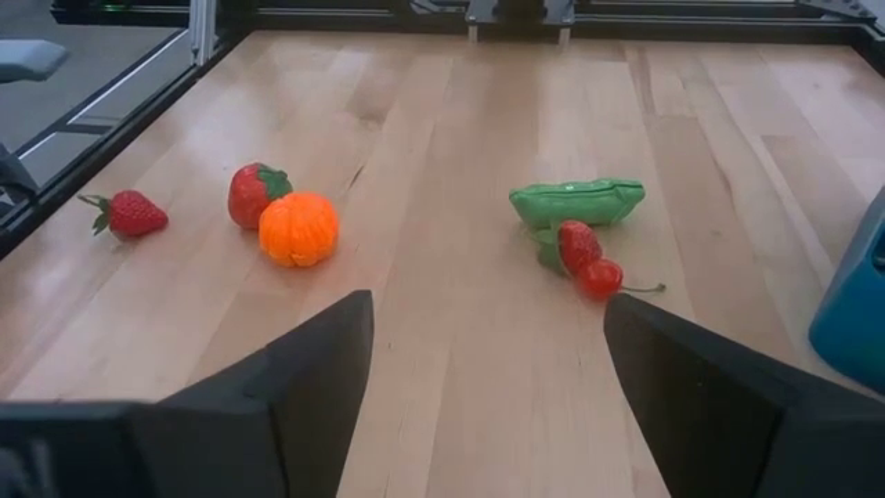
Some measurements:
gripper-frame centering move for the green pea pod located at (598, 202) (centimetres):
right 9.5, down 2.3
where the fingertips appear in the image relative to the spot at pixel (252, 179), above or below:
below
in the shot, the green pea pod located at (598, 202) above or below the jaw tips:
above
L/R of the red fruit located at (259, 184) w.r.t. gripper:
left
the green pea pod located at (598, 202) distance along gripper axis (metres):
0.201
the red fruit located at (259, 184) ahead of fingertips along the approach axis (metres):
0.211
